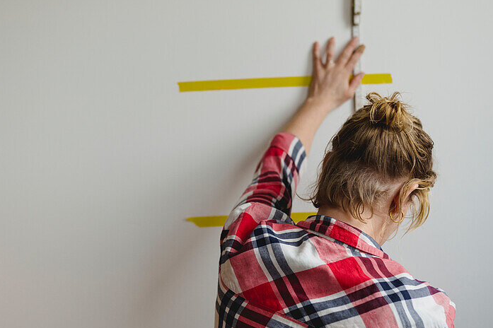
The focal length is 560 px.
Q: Kindly provide the distance between the metal ruler at pixel 356,0 and the yellow masking tape strip at pixel 270,83.
(1) 47 cm (2) 29 cm
A: 2
Q: Along whichever side is longest, how long is the yellow masking tape strip at pixel 270,83?
(1) 14 cm (2) 34 cm (3) 53 cm (4) 22 cm
A: 3
